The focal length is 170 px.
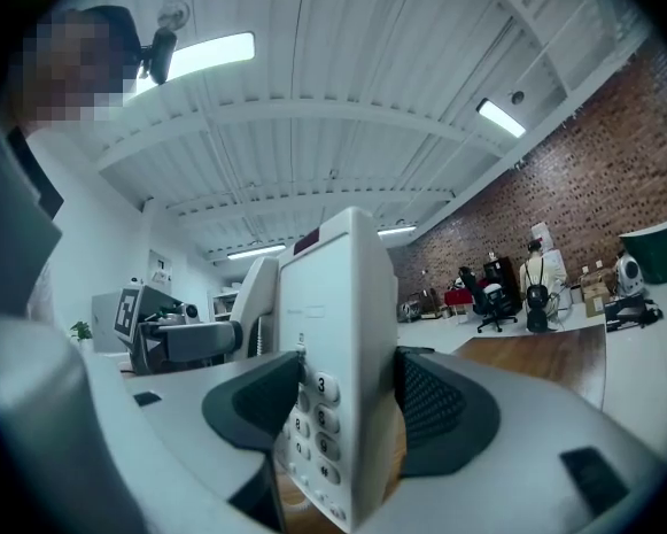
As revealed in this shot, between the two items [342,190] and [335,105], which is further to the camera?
[342,190]

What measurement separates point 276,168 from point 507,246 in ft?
13.06

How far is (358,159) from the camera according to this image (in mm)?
2088

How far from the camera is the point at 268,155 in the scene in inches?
68.66

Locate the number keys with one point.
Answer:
(319, 412)

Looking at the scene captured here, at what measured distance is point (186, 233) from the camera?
2479mm

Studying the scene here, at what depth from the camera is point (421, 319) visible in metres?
4.46

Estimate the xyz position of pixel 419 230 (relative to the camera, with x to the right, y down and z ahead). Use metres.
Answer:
(2.429, -1.041, 4.486)

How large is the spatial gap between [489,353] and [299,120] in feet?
7.32

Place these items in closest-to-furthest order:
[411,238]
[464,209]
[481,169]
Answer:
[481,169] → [464,209] → [411,238]

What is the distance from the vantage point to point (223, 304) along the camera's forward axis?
130.94 inches

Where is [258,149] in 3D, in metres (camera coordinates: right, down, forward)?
(-0.848, -1.290, 1.636)

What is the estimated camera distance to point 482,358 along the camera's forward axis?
45.5 centimetres

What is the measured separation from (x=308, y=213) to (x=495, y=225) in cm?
360.0

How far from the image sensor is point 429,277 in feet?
14.48

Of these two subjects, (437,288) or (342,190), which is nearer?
(342,190)

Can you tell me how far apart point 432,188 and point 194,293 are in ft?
16.79

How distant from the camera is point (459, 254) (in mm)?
3382
